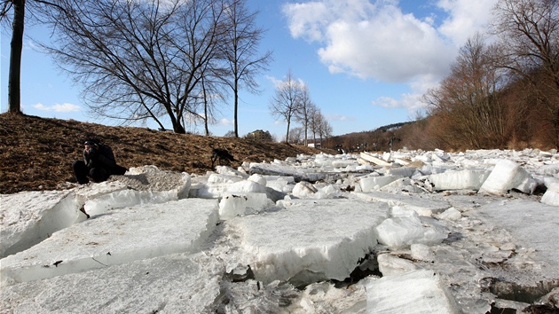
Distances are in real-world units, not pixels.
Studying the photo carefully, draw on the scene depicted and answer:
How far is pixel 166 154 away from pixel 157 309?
674 cm

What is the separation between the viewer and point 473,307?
1076 millimetres

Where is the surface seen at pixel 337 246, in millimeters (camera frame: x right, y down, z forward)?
(258, 396, 1416)

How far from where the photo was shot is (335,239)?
4.88 ft

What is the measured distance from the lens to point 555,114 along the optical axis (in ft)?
44.8

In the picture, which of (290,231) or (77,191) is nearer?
(290,231)

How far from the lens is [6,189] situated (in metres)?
3.89

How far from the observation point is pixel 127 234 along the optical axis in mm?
1725

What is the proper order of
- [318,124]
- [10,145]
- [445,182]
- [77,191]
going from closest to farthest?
[77,191] → [445,182] → [10,145] → [318,124]

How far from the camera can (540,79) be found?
46.5ft

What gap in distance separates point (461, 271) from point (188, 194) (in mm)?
2335

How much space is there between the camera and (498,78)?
17.4 m

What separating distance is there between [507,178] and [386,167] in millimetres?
2539

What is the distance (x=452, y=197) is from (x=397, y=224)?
1599 millimetres

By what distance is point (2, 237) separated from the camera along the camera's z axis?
1707 millimetres

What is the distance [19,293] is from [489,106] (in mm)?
21155

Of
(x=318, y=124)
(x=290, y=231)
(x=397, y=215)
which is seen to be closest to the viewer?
(x=290, y=231)

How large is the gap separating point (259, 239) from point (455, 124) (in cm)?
2143

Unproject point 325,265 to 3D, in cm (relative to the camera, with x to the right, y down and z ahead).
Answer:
(20, 47, 138)

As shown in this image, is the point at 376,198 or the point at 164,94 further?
the point at 164,94

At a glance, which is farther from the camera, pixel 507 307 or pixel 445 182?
pixel 445 182

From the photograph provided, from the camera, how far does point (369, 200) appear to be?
2.68 meters

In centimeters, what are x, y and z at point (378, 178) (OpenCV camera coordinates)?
(114, 25, 366)
